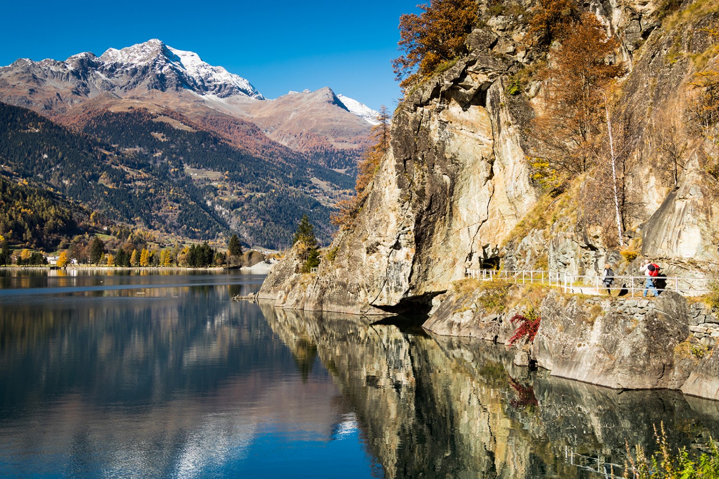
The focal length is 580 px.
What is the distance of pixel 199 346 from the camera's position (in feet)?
193

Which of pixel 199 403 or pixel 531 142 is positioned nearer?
pixel 199 403

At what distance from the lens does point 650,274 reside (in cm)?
3297

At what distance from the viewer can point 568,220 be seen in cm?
4816

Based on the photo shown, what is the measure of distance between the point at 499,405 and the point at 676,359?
966 centimetres

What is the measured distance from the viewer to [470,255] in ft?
221

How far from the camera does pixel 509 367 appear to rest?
141ft

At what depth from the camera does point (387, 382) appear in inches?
1606

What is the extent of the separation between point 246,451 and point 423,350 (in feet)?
93.6

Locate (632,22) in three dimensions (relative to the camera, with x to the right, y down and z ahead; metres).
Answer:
(24.90, -19.75, 52.62)

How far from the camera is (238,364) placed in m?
48.8

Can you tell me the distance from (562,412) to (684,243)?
39.5 feet

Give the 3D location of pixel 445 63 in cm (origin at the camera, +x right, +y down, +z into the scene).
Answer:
(1013, -2075, 6806)

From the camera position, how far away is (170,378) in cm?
4309

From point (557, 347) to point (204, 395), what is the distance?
22.9 m

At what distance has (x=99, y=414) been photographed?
32.6 m

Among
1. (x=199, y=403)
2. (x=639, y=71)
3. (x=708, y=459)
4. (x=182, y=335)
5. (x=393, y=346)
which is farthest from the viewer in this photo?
(x=182, y=335)

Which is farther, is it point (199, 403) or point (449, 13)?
point (449, 13)

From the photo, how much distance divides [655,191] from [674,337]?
12194mm

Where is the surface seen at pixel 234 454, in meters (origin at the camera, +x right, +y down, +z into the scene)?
(-5.60, 9.65, 25.94)

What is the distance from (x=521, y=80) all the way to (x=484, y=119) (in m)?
6.55

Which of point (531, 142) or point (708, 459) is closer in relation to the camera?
point (708, 459)

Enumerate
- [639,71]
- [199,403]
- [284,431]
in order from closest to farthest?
[284,431] < [199,403] < [639,71]
